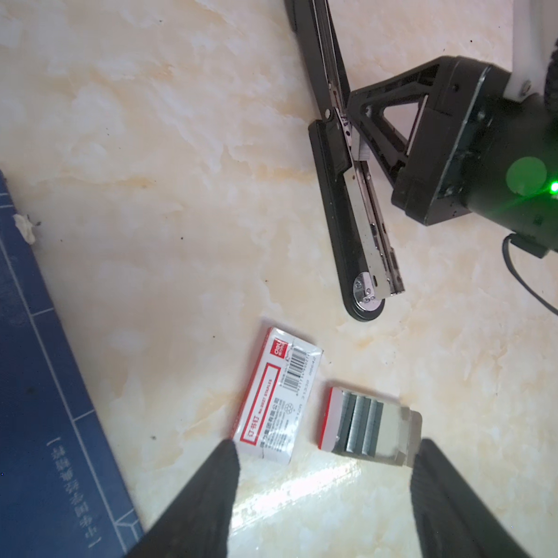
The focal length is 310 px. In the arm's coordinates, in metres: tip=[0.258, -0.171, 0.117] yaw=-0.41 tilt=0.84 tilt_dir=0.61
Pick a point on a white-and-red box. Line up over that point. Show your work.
White-and-red box: at (266, 427)
Spot straight below the gripper: (227, 407)
Offset right in the image ≈ 0.020 m
Offset up in the image ≈ -0.010 m
Image right, in the arm's axes = (cos(yaw), sin(yaw)) = (cos(-0.41), sin(-0.41)) = (0.917, -0.399)
Image up, in the arm's axes = (-sin(yaw), cos(yaw)) = (0.399, 0.917)
Move = offset right × image right + offset up × image up = 0.020 × (0.917, -0.399) + (-0.010) × (0.399, 0.917) = (0.014, -0.017) m
Target = tip + move = (0.258, -0.171) + (0.014, -0.017) = (0.272, -0.188) m
Distance to move = √(0.014² + (-0.017)²) = 0.022 m
Already lined up (within 0.02 m)? 0.022 ≥ 0.02, so no
